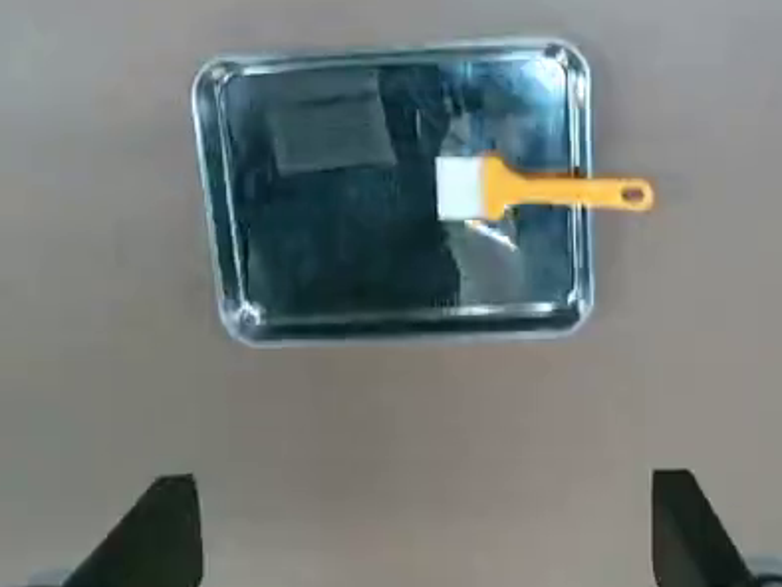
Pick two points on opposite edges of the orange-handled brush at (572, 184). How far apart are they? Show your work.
Actual size ≈ 14.6 cm
Opposite edges: (436, 190), (648, 182)
Size in pixels = √((648 − 436)² + (190 − 182)²) = 212 px
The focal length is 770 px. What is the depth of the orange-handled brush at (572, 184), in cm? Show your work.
Distance from the camera = focal length × actual size / size in pixels = 770 × 14.6 / 212 = 53.0 cm
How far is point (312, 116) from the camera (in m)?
0.534
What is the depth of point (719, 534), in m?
0.112
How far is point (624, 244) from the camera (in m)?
0.546
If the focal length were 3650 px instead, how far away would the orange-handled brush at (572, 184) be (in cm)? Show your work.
Distance from the camera = focal length × actual size / size in pixels = 3650 × 14.6 / 212 = 251.4 cm
